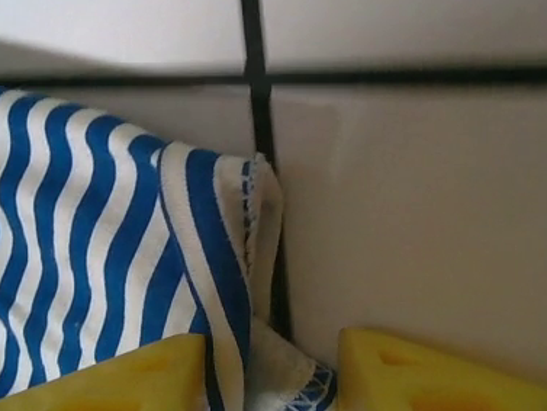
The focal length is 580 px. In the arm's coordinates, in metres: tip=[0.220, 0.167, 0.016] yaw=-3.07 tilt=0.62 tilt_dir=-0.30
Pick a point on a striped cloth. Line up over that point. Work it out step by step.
Striped cloth: at (13, 217)
Where the gripper would land: (278, 355)
Error right in the image ≈ -0.068 m
Error up in the image ≈ 0.012 m
Image right, in the arm's axes = (cos(yaw), sin(yaw)) = (cos(-3.07), sin(-3.07)) = (-0.997, -0.072)
Image up, in the arm's axes = (-sin(yaw), cos(yaw)) = (0.072, -0.997)
Move = error right × image right + error up × image up = -0.068 × (-0.997, -0.072) + 0.012 × (0.072, -0.997) = (0.069, -0.007) m
Goal = tip + move = (0.220, 0.167) + (0.069, -0.007) = (0.289, 0.160) m
Length of the move = √(0.069² + (-0.007)²) = 0.069 m
Lined up before the move (within 0.02 m)? 0.069 ≥ 0.02, so no
